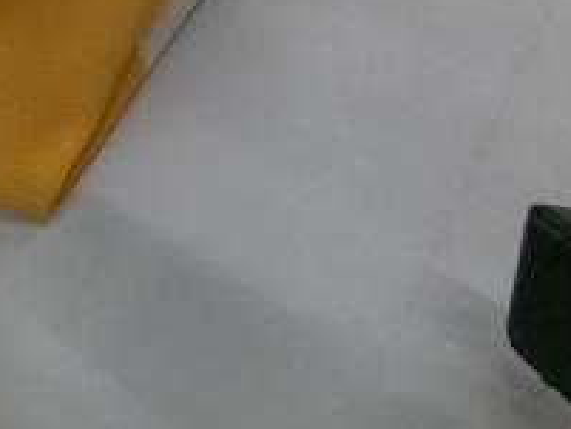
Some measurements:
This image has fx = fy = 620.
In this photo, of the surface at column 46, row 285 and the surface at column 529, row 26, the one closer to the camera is the surface at column 46, row 285.
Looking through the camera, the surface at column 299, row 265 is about 121 mm away.
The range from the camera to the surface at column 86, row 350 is 115 mm.
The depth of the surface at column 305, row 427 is 111 mm.
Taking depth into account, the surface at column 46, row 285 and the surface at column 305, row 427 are 56 mm apart.
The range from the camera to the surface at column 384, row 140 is 132 mm.
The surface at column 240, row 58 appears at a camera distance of 139 mm.
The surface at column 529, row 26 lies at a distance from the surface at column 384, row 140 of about 41 mm.
